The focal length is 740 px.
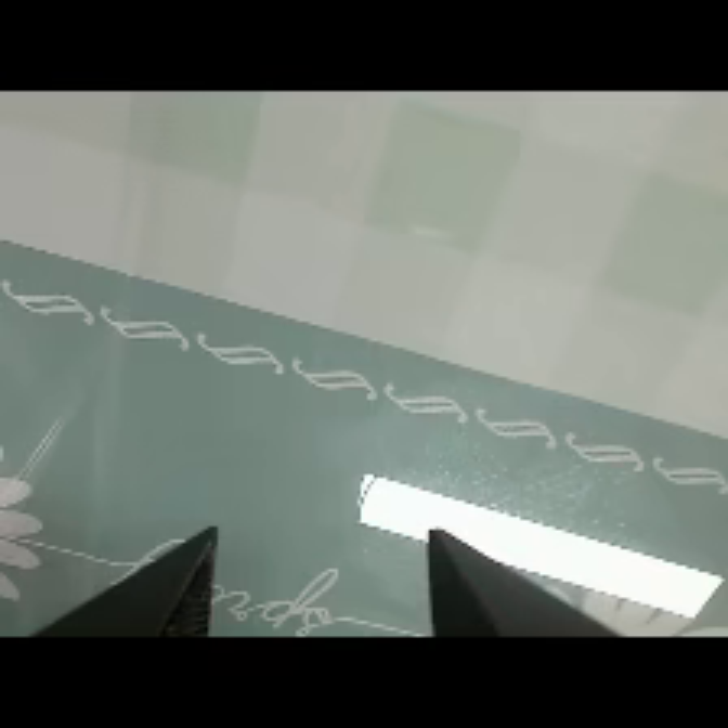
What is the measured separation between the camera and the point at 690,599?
0.32 m

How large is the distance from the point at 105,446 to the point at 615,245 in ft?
0.68

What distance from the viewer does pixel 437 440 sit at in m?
0.29

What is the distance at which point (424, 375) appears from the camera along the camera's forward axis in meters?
0.28

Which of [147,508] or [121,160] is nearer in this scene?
[121,160]

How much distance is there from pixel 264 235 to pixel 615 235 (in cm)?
11.7

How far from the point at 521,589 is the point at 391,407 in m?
0.14

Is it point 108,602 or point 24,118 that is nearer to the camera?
point 108,602

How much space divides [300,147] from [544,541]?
187 mm

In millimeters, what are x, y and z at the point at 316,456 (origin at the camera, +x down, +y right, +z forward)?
(20, 0, 299)

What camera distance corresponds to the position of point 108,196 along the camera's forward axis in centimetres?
25.2

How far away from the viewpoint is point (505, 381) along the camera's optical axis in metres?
0.28

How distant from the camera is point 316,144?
0.782 ft

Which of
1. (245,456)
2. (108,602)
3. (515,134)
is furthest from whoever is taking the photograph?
(245,456)

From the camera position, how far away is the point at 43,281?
27.0 cm

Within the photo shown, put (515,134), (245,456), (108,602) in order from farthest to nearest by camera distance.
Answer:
1. (245,456)
2. (515,134)
3. (108,602)

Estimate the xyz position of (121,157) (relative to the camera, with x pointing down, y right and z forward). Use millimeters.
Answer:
(-82, -64, 245)

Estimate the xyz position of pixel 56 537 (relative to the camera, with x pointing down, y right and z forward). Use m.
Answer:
(0.058, -0.115, 0.331)

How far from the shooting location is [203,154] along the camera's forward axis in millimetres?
242

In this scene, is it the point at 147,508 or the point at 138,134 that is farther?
the point at 147,508

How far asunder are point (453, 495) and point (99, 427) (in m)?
0.15

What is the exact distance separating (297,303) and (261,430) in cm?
5.6

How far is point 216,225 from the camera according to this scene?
25.4 centimetres
